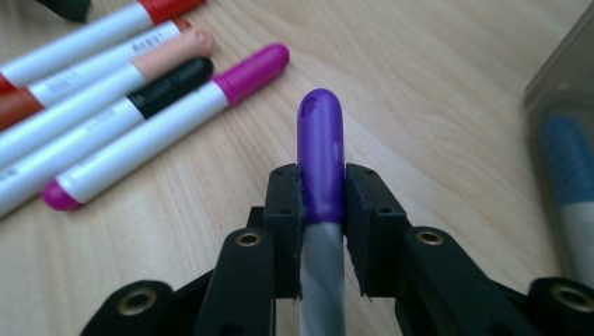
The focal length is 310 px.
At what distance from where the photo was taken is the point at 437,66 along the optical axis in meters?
0.18

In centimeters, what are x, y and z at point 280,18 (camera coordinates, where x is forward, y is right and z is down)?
(20.2, -1.0, -9.9)

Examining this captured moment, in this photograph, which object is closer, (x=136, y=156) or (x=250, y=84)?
(x=136, y=156)

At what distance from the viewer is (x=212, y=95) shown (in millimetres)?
151

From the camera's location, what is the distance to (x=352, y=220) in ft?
0.29

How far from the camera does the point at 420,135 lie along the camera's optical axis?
0.522ft

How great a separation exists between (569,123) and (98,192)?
0.22 metres

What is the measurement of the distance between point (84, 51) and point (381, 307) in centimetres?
20.1

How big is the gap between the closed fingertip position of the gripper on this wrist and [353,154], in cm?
4.7

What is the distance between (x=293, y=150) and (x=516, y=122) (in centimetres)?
12.3

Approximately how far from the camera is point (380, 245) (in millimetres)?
72

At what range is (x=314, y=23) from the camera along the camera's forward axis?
200 mm

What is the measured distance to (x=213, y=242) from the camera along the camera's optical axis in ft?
0.43

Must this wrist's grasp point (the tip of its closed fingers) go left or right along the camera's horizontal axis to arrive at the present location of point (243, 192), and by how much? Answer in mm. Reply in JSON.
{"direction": "left", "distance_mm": 34}

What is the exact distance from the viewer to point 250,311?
49 millimetres

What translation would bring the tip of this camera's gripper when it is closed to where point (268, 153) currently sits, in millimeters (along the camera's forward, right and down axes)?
(39, -23, -14)

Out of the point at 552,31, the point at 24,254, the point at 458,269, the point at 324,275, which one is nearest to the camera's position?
the point at 458,269

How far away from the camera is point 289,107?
0.544 feet

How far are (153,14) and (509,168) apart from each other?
21.7 centimetres

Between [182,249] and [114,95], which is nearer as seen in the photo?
[182,249]

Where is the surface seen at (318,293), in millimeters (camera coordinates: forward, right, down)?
(84, 6, 34)

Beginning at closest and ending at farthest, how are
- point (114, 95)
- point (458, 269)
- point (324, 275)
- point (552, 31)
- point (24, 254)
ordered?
point (458, 269)
point (324, 275)
point (24, 254)
point (114, 95)
point (552, 31)

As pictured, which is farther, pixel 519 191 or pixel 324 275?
pixel 519 191

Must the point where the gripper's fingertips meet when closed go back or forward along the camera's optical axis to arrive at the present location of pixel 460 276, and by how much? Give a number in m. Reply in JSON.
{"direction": "back", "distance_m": 0.057}

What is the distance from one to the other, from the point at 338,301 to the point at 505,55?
0.19 metres

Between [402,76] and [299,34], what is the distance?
7.1cm

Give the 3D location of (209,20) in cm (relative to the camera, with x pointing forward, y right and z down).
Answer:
(20.0, -5.7, -9.8)
